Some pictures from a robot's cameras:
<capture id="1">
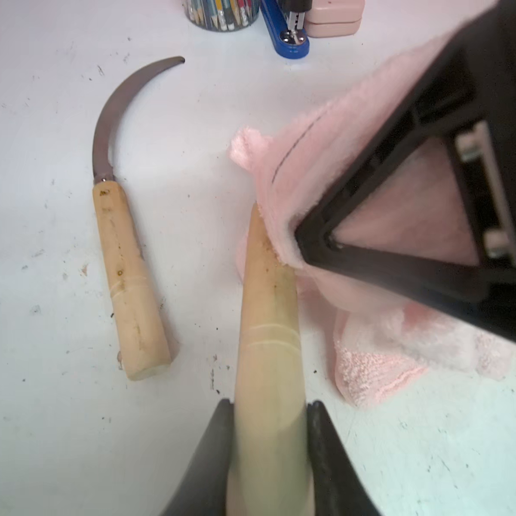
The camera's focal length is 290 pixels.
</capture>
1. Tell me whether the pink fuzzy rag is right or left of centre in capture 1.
Right
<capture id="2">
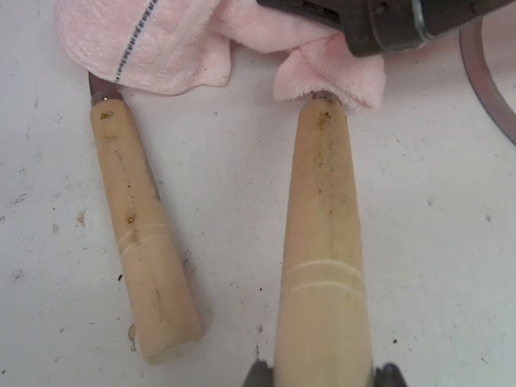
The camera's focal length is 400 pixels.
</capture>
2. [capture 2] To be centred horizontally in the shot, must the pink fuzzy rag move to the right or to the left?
Right
